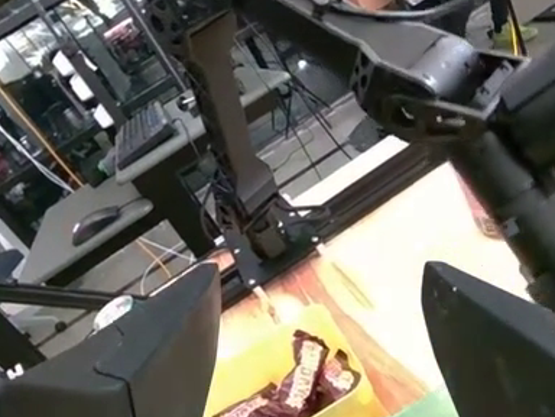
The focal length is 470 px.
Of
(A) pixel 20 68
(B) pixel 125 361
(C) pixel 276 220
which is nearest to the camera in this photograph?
(B) pixel 125 361

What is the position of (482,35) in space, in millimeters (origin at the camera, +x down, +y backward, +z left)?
(-1175, -3124, -1392)

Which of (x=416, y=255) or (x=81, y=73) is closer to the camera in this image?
(x=416, y=255)

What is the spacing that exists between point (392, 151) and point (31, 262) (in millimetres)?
896

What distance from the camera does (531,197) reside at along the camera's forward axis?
0.965ft

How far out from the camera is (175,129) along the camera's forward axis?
109.9 centimetres

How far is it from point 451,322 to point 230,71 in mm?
423

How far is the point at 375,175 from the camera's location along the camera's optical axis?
2.427ft

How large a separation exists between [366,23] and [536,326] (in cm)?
30.8

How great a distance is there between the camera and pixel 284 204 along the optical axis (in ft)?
2.351

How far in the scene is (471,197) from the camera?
1.678ft

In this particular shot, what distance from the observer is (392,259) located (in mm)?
579

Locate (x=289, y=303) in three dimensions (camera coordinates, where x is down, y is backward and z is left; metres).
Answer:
(0.124, -0.614, -0.017)

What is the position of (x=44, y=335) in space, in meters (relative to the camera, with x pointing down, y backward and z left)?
(0.808, -2.999, 1.490)

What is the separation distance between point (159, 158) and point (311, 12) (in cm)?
75.4

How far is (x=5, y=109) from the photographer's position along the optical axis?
3.201m

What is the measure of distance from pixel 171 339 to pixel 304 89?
350.2 centimetres

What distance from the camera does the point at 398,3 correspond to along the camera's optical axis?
7.220 feet

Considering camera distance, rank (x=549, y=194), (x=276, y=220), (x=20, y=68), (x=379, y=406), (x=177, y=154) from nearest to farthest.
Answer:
(x=549, y=194), (x=379, y=406), (x=276, y=220), (x=177, y=154), (x=20, y=68)

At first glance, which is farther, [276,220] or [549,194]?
[276,220]

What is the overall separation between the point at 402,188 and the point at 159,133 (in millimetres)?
621

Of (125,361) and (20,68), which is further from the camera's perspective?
(20,68)

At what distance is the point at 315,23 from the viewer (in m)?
0.336
